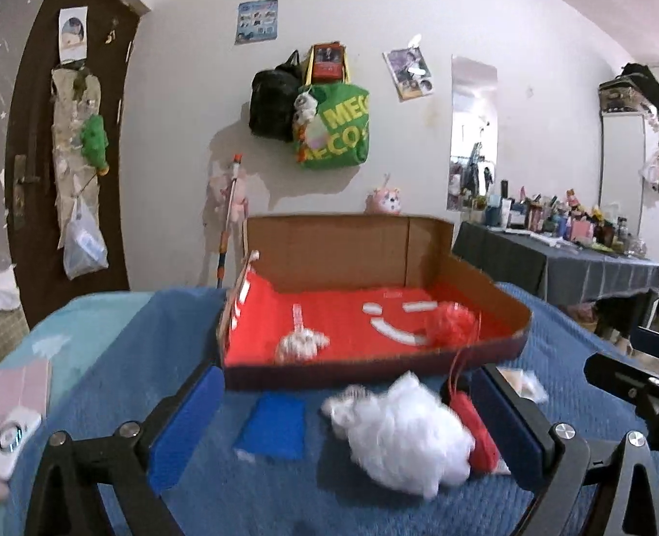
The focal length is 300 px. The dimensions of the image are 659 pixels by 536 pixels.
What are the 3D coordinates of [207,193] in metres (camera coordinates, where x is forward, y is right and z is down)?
(1.353, -0.599, -0.367)

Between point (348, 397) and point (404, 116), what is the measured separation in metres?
1.40

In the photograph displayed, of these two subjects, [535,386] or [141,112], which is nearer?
[535,386]

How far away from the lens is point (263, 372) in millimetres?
267

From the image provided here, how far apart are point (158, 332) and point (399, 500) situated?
36.7 cm

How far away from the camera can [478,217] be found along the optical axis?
4.565 ft

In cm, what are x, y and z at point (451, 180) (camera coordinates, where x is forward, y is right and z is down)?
(141.5, 62.2, -45.9)

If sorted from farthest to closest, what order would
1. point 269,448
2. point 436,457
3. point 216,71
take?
point 216,71 → point 269,448 → point 436,457

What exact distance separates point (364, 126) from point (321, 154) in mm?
225

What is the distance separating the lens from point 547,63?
3.932ft

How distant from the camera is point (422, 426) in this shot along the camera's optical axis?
0.511 ft

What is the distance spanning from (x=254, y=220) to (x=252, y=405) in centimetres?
30.9

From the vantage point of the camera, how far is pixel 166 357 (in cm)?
31.7

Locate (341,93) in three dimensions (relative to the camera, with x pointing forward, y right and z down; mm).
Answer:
(1118, 42, -741)

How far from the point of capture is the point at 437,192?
143.1 centimetres

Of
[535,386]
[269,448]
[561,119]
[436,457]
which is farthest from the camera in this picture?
[561,119]

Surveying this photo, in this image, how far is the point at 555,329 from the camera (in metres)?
0.39

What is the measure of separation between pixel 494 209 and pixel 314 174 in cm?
89.9

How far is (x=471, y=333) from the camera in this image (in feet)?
1.11

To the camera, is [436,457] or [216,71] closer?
[436,457]

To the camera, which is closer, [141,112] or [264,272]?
[264,272]

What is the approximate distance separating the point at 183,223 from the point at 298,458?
143.4cm

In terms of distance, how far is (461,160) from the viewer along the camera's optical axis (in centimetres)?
138.6
